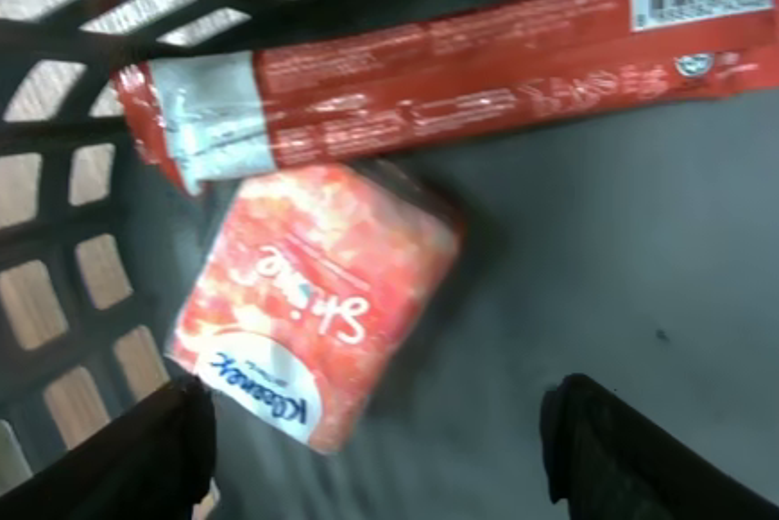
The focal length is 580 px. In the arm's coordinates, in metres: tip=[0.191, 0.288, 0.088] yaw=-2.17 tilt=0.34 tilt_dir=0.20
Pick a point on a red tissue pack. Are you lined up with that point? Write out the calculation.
Red tissue pack: at (323, 296)
Going straight down, the gripper lands at: (430, 296)
Error right in the picture ≈ -0.025 m
Error up in the picture ≈ -0.002 m
Picture right, in the arm's axes = (cos(yaw), sin(yaw)) = (cos(-2.17), sin(-2.17)) = (-0.564, -0.826)
Picture up, in the arm's axes = (-sin(yaw), cos(yaw)) = (0.826, -0.564)
Move = error right · picture right + error up · picture up = -0.025 · (-0.564, -0.826) + (-0.002) · (0.826, -0.564) = (0.012, 0.022) m
Target = tip + move = (0.191, 0.288) + (0.012, 0.022) = (0.203, 0.310) m
Length of the move = √(0.012² + 0.022²) = 0.025 m
Lined up (within 0.02 m)? 0.025 ≥ 0.02, so no
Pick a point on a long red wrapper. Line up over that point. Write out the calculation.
Long red wrapper: at (475, 45)
Going straight down, the gripper lands at: (430, 296)
Error right in the picture ≈ 0.007 m
Error up in the picture ≈ 0.058 m
Picture right, in the arm's axes = (cos(yaw), sin(yaw)) = (cos(-2.17), sin(-2.17)) = (-0.564, -0.826)
Picture up, in the arm's axes = (-sin(yaw), cos(yaw)) = (0.826, -0.564)
Move = error right · picture right + error up · picture up = 0.007 · (-0.564, -0.826) + 0.058 · (0.826, -0.564) = (0.044, -0.038) m
Target = tip + move = (0.191, 0.288) + (0.044, -0.038) = (0.235, 0.250) m
Length of the move = √(0.044² + (-0.038)²) = 0.058 m
Already lined up (within 0.02 m)? 0.058 ≥ 0.02, so no
